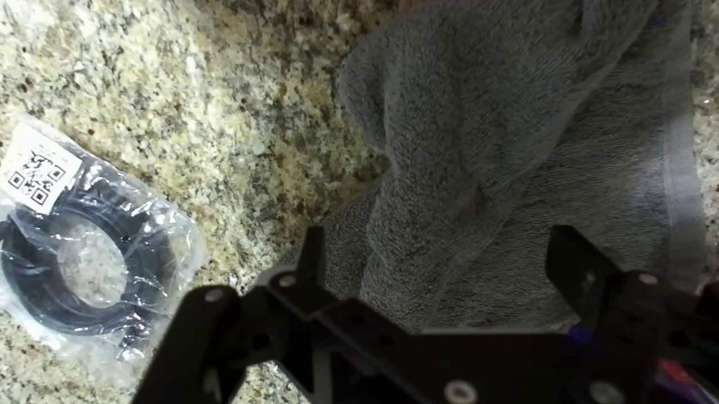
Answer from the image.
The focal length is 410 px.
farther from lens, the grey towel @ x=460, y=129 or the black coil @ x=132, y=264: black coil
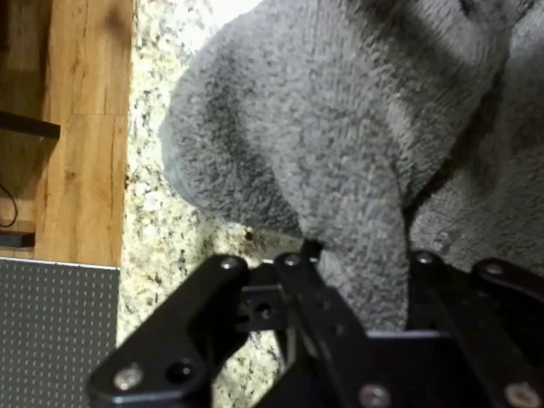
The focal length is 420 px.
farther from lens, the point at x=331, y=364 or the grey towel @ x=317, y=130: grey towel @ x=317, y=130
